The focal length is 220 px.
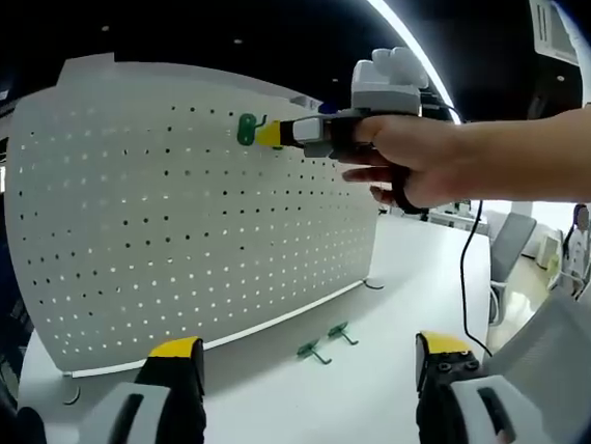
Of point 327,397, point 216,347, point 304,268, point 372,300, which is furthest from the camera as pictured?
point 372,300

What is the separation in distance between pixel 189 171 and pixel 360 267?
45.1 centimetres

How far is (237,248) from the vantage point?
29.8 centimetres

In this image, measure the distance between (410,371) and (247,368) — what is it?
9.50 inches

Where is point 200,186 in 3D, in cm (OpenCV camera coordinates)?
(-11.6, -4.5, 24.8)

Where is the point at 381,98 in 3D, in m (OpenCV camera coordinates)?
(0.075, -0.113, 0.164)

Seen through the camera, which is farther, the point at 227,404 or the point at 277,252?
the point at 277,252

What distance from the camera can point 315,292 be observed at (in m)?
0.43

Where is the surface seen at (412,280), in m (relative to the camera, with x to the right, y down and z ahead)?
(0.341, 0.168, 0.561)

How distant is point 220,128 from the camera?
0.25m

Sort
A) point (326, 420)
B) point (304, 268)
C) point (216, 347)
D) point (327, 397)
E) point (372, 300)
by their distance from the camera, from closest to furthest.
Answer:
point (326, 420)
point (327, 397)
point (216, 347)
point (304, 268)
point (372, 300)

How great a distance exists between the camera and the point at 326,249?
1.397 feet

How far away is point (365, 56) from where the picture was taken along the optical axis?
234.7 cm

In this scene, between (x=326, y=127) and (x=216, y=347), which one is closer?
(x=326, y=127)

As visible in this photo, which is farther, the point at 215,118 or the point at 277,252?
the point at 277,252

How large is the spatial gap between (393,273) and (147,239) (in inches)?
25.10

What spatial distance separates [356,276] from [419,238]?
0.80 m

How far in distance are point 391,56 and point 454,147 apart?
4.16 inches

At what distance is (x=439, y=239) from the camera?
111.6cm

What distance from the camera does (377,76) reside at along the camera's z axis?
0.539 feet

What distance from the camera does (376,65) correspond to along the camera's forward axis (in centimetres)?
16.1

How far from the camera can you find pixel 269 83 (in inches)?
113.41

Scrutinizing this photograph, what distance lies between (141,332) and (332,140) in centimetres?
33.0
